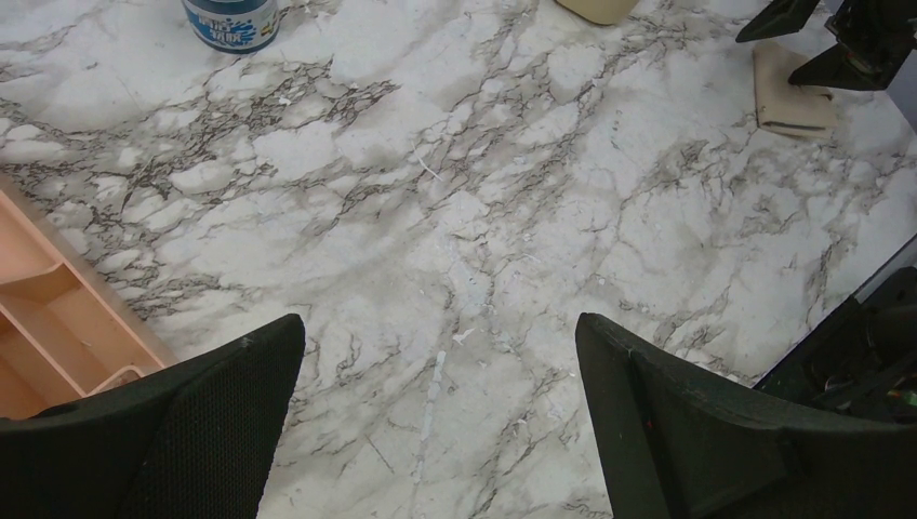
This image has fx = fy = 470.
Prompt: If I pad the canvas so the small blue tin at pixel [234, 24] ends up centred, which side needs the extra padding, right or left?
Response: left

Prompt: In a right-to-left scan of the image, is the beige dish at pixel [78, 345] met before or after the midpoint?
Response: after

